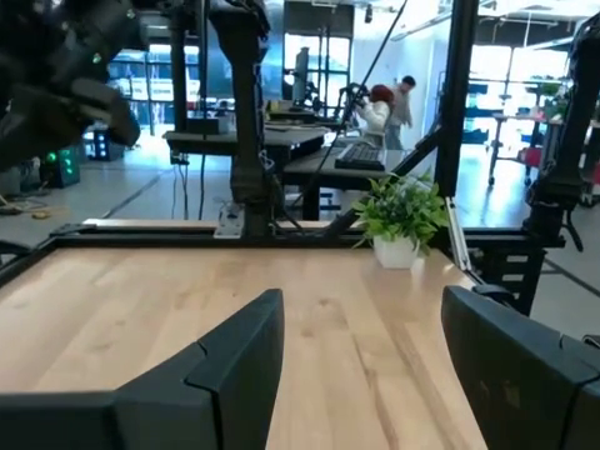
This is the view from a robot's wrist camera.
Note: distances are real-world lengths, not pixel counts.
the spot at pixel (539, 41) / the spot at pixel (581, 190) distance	464.3 centimetres
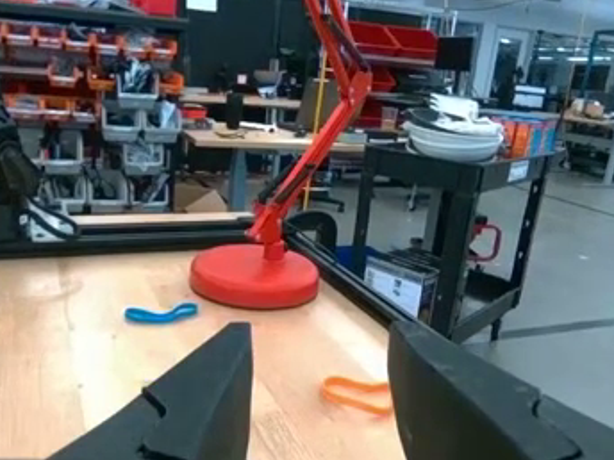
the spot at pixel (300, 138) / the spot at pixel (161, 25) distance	76.6 centimetres
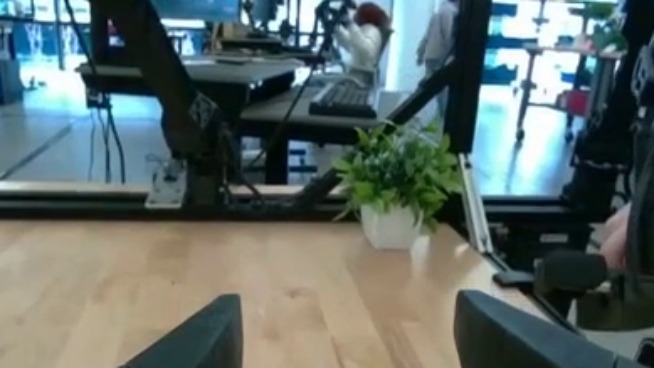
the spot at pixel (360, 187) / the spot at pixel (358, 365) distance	25.3 centimetres
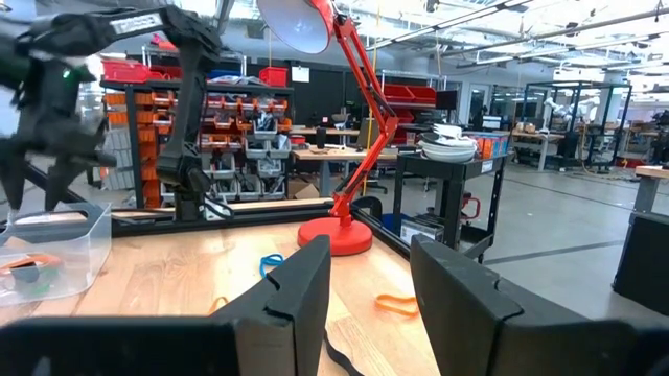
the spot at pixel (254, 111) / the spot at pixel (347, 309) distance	196.4 centimetres
